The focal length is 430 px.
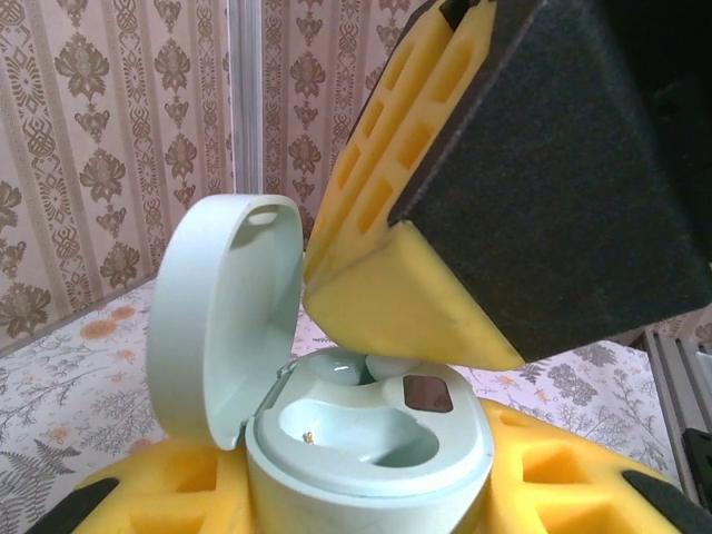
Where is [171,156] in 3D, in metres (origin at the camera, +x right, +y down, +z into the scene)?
(-0.298, -0.177, 0.684)

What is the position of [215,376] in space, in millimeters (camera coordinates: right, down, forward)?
(-24, 18, 71)

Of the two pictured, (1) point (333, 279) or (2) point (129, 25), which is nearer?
(1) point (333, 279)

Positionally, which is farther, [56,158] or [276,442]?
[56,158]

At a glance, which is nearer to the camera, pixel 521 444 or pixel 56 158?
pixel 521 444

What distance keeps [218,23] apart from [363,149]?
0.745 metres

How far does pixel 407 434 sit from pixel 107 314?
2.005 feet

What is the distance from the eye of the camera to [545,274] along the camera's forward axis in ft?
0.206

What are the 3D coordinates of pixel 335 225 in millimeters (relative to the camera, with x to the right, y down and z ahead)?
(-5, -9, 90)

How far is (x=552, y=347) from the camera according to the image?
0.070 metres

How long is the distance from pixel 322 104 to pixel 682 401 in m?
0.673

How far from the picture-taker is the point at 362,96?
70.3 centimetres

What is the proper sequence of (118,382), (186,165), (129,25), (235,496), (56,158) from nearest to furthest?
(235,496) → (118,382) → (56,158) → (129,25) → (186,165)

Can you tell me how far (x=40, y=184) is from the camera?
0.514m

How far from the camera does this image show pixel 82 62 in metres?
0.521

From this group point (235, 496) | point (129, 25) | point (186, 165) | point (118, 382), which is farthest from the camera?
point (186, 165)

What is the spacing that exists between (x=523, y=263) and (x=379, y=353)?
0.115 feet

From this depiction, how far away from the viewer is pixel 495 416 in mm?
77

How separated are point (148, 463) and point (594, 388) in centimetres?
57.8

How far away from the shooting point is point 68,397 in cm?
44.4

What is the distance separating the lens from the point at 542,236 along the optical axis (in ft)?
0.196

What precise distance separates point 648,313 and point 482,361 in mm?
27

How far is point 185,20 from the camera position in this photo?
637 mm
